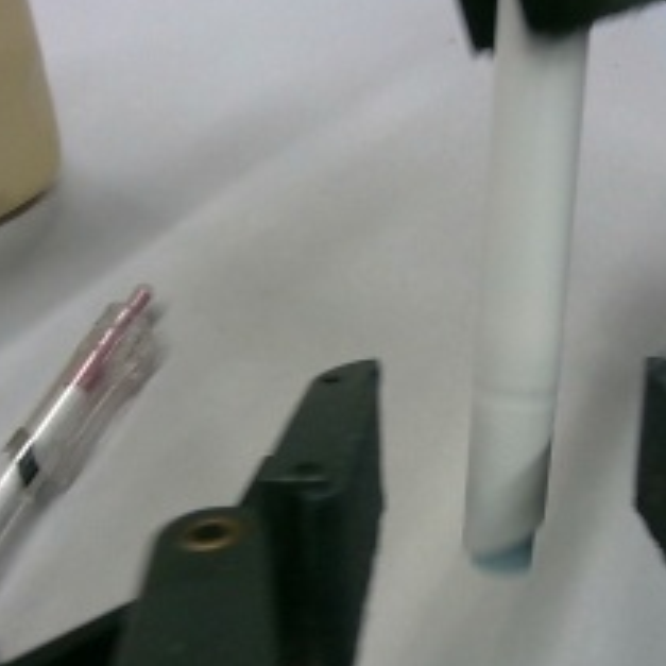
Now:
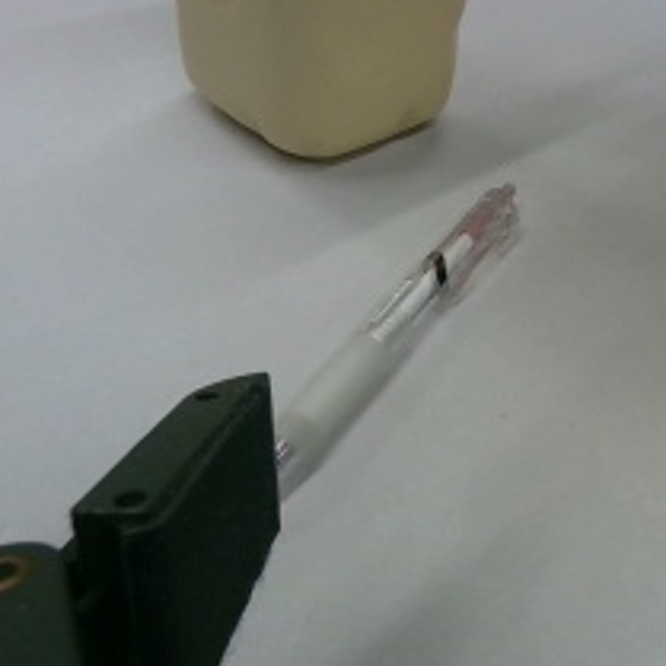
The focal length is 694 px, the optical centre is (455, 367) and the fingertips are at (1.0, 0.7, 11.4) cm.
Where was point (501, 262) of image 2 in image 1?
[135, 402]
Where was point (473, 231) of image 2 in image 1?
[83, 378]
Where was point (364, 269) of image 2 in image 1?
out of view
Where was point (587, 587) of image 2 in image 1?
out of view
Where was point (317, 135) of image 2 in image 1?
out of view
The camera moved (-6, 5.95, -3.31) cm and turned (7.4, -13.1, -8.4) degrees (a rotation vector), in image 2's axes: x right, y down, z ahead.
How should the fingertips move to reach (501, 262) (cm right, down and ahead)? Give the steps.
In image 1: (135, 402)
Lens distortion: small
Corrected for the turn = (135, 402) rotated by (-7.4, 13.1, 8.4) degrees = (301, 454)
Parallax in x = 301 - 501 = -200 px
Pixels from centre = 301 - 455 = -154 px
Depth = (focal length * move right - pixels from centre * move ahead) / parallax = (694 * (-6) - (-154) * (-3.31)) / (-200) = (-4164 - 509.74) / (-200) = -4673.74 / (-200) = 23.4 cm
Right of the camera = (x - centre x) * depth / focal length = (501 - 455) * 23.4 / 694 = 1.6 cm
Down from the camera = (y - centre y) * depth / focal length = (262 - 367) * 23.4 / 694 = -3.5 cm
From the fingertips = (right, down, depth) - fingertips = (1.6, -3.5, 23.4) - (1.0, 0.7, 11.4) = (0.6, -4.2, 12.0) cm
Is that point where the fingertips would close? no
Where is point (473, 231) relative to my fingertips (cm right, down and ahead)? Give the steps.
In image 1: (83, 378)
Lens distortion: small
Corrected for the turn = (83, 378) rotated by (-7.4, 13.1, 8.4) degrees = (262, 424)
Parallax in x = 262 - 473 = -211 px
Pixels from centre = 262 - 455 = -193 px
Depth = (focal length * move right - pixels from centre * move ahead) / parallax = (694 * (-6) - (-193) * (-3.31)) / (-211) = (-4164 - 638.83) / (-211) = -4802.83 / (-211) = 22.8 cm
Right of the camera = (x - centre x) * depth / focal length = (473 - 455) * 22.8 / 694 = 0.6 cm
Down from the camera = (y - centre y) * depth / focal length = (231 - 367) * 22.8 / 694 = -4.5 cm
From the fingertips = (right, down, depth) - fingertips = (0.6, -4.5, 22.8) - (1.0, 0.7, 11.4) = (-0.4, -5.2, 11.4) cm
Is that point where the fingertips would close? no
